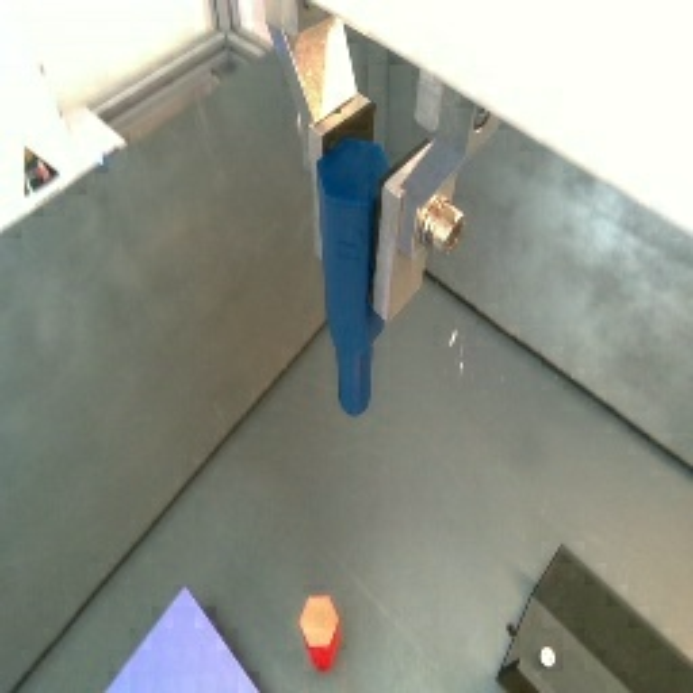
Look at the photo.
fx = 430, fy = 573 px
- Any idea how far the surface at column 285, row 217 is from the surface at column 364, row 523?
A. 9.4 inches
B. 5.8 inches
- A. 9.4 inches
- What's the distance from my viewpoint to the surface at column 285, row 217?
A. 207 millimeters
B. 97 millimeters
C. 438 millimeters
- C. 438 millimeters
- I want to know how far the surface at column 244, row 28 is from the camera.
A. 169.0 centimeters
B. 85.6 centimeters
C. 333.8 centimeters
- B. 85.6 centimeters
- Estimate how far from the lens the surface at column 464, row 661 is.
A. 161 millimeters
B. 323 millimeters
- B. 323 millimeters
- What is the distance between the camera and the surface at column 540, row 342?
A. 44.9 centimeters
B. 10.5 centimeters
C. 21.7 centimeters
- A. 44.9 centimeters
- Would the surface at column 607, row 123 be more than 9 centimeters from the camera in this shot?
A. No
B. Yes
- A. No
